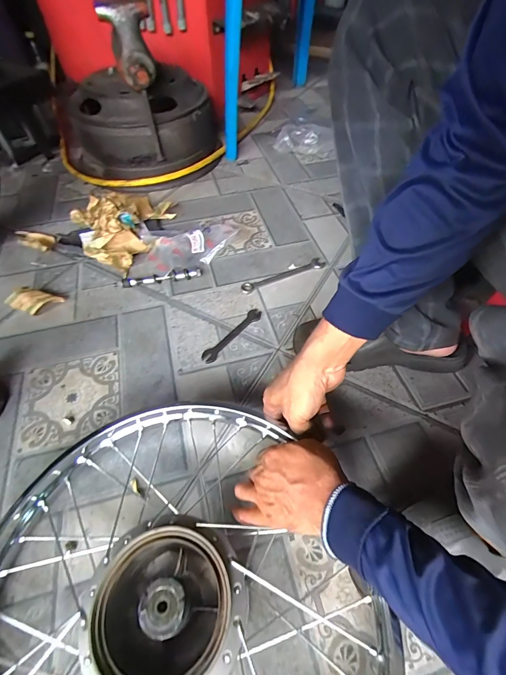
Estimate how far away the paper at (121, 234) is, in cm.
76.6
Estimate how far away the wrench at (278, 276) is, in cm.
71.3
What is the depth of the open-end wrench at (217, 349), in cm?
62.3
